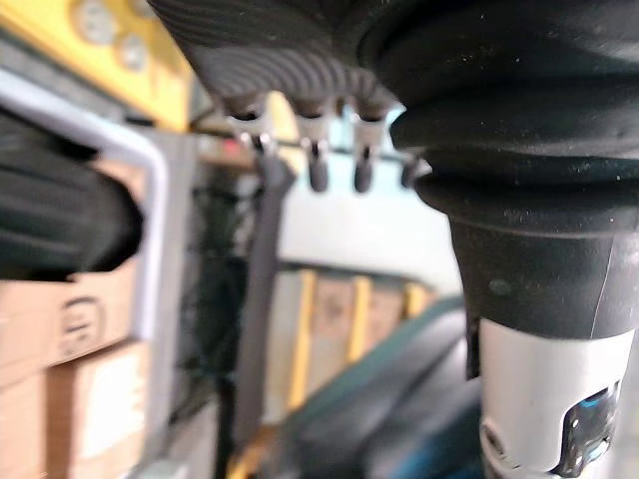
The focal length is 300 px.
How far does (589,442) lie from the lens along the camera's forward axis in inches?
3.01

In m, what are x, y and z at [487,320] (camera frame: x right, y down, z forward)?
(0.042, 0.019, 0.079)

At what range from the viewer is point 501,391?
0.272 ft

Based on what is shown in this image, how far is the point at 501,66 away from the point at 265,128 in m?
0.10

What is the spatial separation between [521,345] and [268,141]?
0.13 meters

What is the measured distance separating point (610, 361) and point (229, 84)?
12.7cm

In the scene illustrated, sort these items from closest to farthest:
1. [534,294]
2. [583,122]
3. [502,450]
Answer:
1. [583,122]
2. [534,294]
3. [502,450]

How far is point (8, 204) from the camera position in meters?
0.24

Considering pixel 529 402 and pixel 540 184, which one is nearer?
pixel 540 184

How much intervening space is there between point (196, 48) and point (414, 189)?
0.223 feet

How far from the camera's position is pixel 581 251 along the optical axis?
0.06m

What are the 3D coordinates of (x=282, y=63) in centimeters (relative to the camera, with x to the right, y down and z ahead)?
(-1.3, -5.1, 8.2)

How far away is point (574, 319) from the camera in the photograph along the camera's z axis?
0.213 ft

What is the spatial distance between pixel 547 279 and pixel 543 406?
3.6 cm

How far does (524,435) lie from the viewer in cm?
8.1

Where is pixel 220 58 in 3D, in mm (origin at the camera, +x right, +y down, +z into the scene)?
(-29, -53, 82)

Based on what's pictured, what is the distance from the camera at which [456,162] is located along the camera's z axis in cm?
6.4

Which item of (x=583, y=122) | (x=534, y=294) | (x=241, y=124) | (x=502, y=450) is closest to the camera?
(x=583, y=122)

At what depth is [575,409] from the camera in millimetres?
74

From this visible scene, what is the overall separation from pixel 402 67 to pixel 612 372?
0.09 meters

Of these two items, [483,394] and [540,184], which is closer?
[540,184]

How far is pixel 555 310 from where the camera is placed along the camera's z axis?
0.07 m

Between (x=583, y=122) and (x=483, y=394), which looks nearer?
(x=583, y=122)
